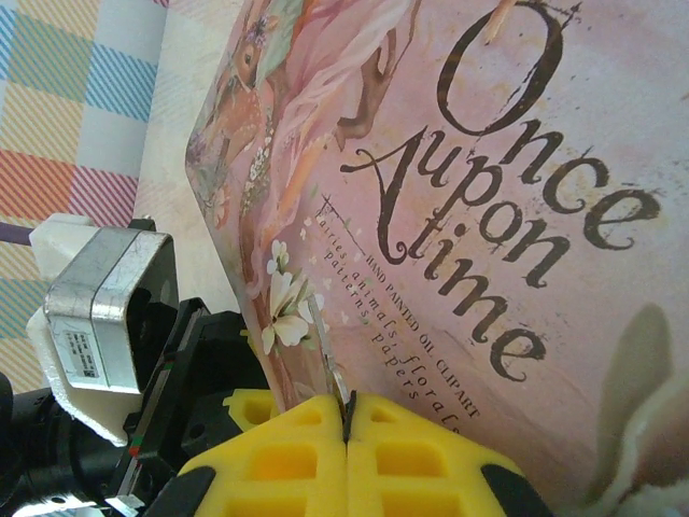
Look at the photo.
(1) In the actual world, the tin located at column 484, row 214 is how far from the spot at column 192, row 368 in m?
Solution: 0.132
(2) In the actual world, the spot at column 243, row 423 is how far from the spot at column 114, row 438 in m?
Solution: 0.060
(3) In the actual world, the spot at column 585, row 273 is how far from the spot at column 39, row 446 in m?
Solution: 0.209
